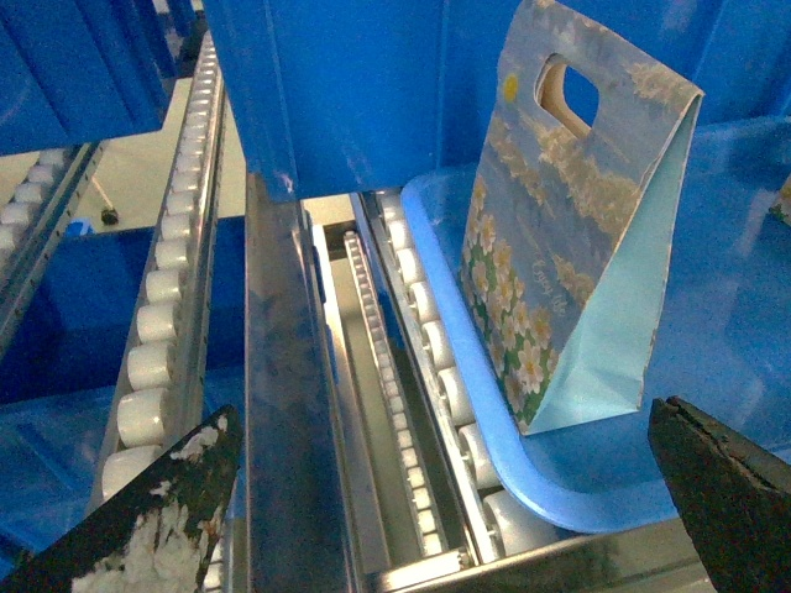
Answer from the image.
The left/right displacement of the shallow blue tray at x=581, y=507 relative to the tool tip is 0.055 metres right.
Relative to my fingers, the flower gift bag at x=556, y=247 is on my right.
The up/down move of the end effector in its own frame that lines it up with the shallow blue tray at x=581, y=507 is 0.088 metres down.
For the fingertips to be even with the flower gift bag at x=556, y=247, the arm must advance 0.100 metres.
